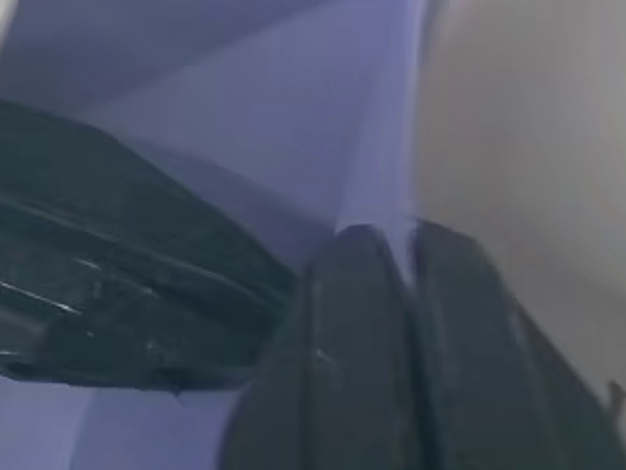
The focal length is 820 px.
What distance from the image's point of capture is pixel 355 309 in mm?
73

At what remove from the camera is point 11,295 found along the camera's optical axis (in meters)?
0.099

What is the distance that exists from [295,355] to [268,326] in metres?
0.027

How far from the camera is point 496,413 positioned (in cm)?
6.4

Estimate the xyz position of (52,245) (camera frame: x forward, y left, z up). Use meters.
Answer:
(0.099, 0.032, -0.001)

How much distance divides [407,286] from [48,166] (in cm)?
5.3

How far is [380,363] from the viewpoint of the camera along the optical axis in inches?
2.67

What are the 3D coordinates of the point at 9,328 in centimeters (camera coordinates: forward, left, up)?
(9.6, 3.6, -1.1)

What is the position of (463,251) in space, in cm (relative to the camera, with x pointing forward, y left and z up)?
(8.2, -1.5, -0.2)

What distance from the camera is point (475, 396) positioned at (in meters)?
0.064

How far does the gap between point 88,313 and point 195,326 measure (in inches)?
0.49

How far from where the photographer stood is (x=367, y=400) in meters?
0.065

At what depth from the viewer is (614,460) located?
6.5 cm

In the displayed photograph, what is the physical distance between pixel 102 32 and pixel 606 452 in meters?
0.101

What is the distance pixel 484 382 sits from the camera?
2.59 inches

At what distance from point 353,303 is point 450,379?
1.3cm

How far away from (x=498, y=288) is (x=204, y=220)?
0.040 m

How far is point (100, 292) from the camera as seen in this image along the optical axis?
3.77 inches
